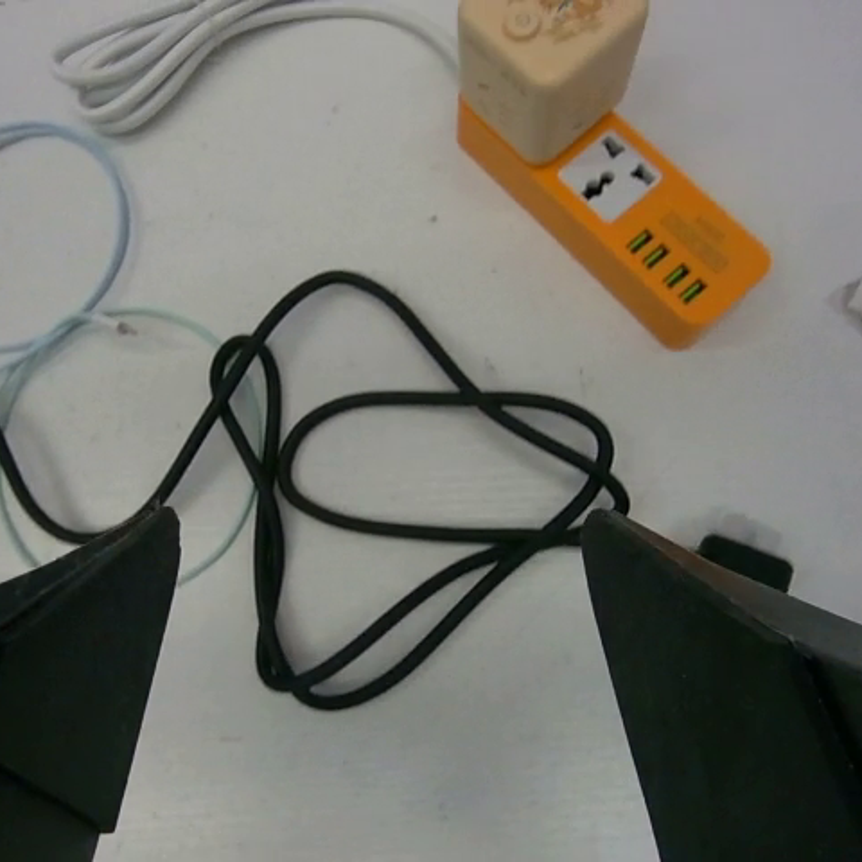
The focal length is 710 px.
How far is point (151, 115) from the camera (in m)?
0.369
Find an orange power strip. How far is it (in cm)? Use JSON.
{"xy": [620, 207], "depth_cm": 30.8}
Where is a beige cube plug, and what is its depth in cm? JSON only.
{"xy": [545, 63], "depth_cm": 26.0}
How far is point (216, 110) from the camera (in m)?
0.375
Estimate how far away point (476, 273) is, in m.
0.343
